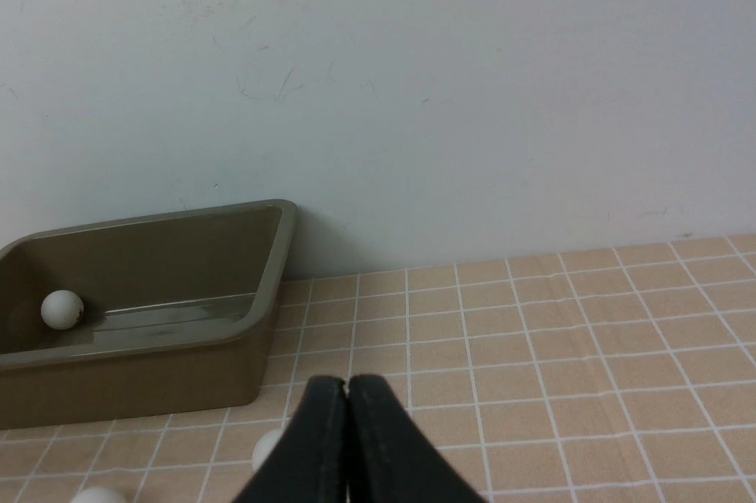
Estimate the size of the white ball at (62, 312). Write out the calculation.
Physical size ≈ 3.9 cm
Edge pixels: (62, 290), (62, 329)
Apparent size = 329 - 290 = 39 px
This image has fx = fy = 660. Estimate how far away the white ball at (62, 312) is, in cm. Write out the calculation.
Distance from the camera = focal length × physical size / apparent size = 660 × 3.9 / 39 = 66.0 cm
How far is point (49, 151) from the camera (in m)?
0.649
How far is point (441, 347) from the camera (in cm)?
54.1
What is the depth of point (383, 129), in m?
0.596
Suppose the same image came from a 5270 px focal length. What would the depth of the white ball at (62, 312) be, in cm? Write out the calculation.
Distance from the camera = focal length × physical size / apparent size = 5270 × 3.9 / 39 = 527.0 cm
